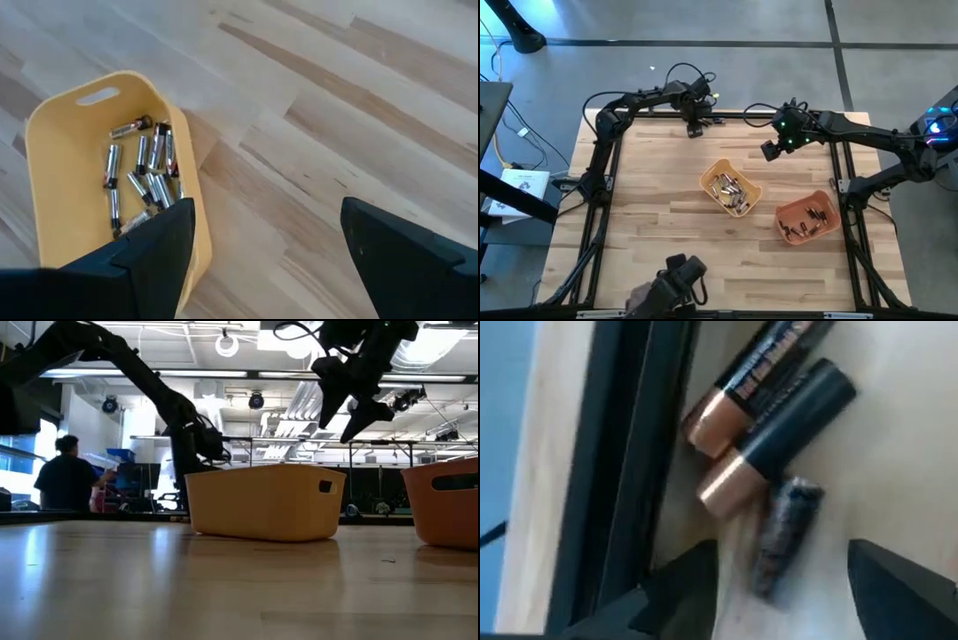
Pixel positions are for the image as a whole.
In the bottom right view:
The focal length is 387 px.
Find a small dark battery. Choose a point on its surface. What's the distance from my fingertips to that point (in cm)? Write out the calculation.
Where the fingertips would meet: pixel (790, 558), depth ≈ 11.0 cm
Small dark battery: pixel (780, 530), depth ≈ 10.4 cm
Forward = object depth - fingertip depth = 10.4 - 11.0 = -0.6 cm
Right of the fingertips ≈ -0.3 cm
Down from the fingertips ≈ -0.8 cm
Total distance = √(forward² + right² + down²) = √((-0.6)² + (-0.3)² + (-0.8)²) = 1.0 cm
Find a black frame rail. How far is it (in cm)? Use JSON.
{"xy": [635, 428], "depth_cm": 9.6}
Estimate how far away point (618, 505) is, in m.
0.099
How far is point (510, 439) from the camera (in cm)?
11.6
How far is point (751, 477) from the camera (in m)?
0.099
